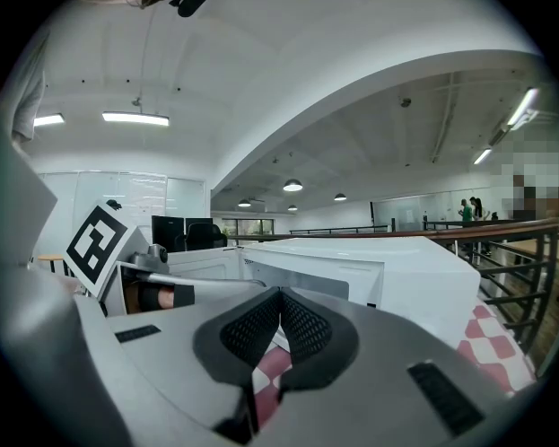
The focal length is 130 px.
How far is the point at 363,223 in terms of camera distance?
499.4 centimetres

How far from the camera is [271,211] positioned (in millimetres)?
5952

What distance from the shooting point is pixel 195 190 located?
3.031 metres

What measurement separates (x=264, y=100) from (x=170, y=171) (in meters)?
2.651

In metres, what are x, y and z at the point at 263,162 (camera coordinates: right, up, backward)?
(-0.518, 1.930, -4.097)

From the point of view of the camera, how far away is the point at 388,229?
4.356 metres

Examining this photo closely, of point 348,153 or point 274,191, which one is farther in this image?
point 274,191

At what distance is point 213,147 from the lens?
3213mm

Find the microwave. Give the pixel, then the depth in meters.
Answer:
(372, 264), 0.142 meters

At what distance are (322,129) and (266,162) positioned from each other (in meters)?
1.964

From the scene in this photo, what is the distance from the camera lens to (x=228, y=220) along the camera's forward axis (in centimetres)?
567.9

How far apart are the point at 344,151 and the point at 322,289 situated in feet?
14.400

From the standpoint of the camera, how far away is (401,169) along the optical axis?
3.737 m

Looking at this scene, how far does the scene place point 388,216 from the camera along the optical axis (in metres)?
4.494

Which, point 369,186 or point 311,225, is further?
point 311,225

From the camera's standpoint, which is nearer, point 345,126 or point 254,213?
point 345,126

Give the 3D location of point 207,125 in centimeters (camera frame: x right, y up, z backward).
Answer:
(-178.8, 243.9, -271.7)

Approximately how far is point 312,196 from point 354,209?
194.6 cm
